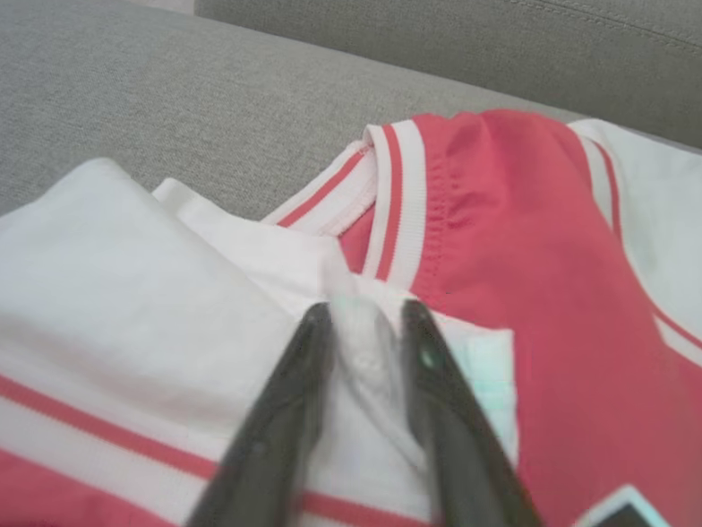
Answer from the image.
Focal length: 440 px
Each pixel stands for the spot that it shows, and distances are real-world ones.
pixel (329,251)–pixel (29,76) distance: 16.1 cm
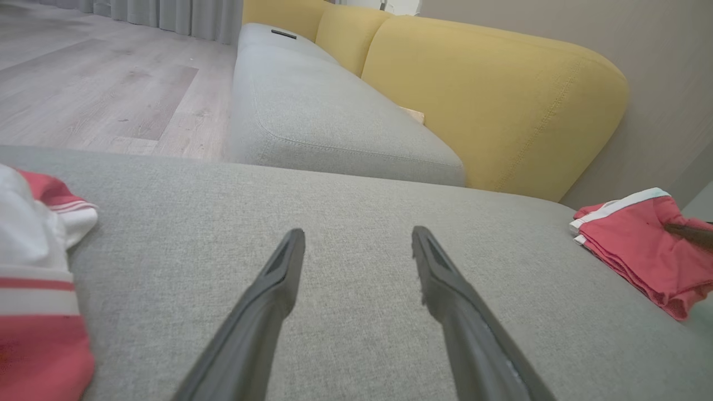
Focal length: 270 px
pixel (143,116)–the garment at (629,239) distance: 151.3 cm
